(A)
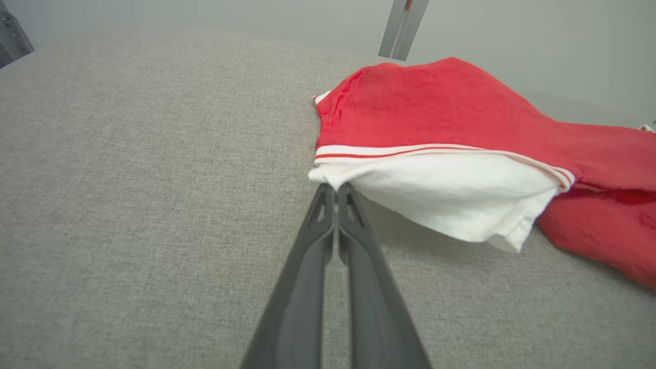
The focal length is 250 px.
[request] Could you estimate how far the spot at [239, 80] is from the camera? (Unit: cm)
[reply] 24.9
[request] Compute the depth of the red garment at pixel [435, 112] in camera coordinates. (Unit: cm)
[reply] 18.9
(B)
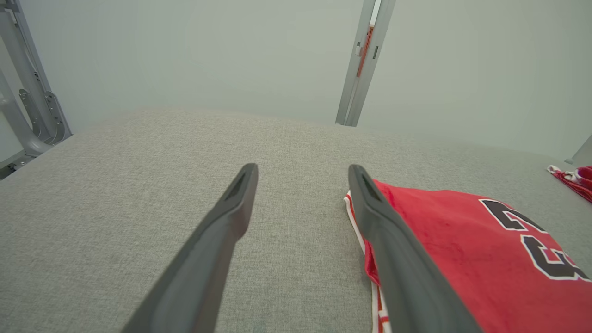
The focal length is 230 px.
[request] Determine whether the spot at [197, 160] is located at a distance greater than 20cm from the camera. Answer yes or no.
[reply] Yes
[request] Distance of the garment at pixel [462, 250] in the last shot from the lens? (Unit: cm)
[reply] 18.9
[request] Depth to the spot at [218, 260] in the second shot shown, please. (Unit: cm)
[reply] 6.4
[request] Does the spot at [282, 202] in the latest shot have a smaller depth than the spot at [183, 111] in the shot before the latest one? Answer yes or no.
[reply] No
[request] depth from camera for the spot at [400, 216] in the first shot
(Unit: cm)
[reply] 17.0
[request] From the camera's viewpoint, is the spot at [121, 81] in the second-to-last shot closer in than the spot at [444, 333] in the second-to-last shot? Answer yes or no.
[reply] No
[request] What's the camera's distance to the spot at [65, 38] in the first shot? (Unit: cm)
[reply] 28.4
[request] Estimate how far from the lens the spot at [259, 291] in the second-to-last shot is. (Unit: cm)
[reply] 13.0
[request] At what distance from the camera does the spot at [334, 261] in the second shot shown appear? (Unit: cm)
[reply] 20.3
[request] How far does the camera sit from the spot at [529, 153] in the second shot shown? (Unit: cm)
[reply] 49.8
